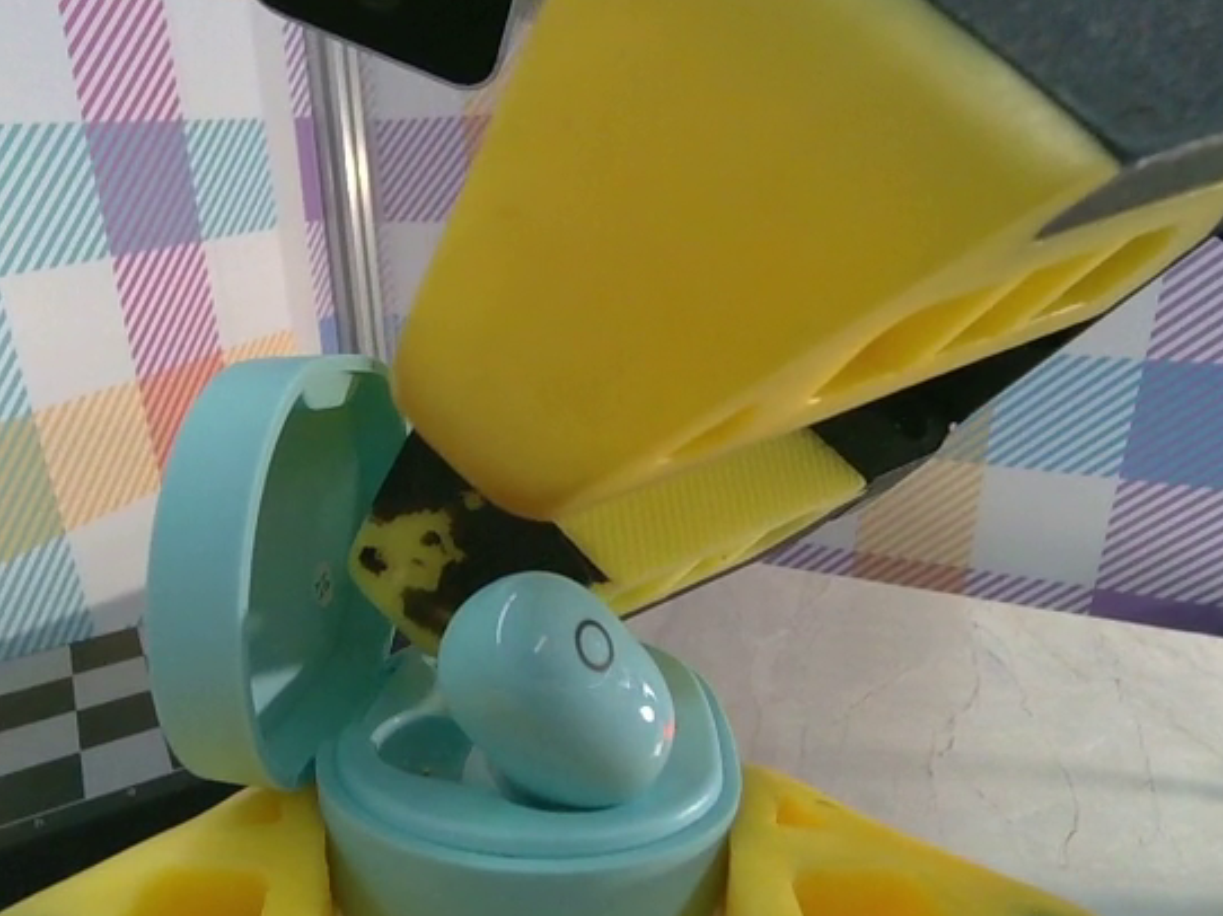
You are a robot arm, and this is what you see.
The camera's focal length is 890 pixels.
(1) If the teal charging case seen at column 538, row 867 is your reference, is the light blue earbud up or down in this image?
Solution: Up.
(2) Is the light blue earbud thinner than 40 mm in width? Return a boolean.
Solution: True
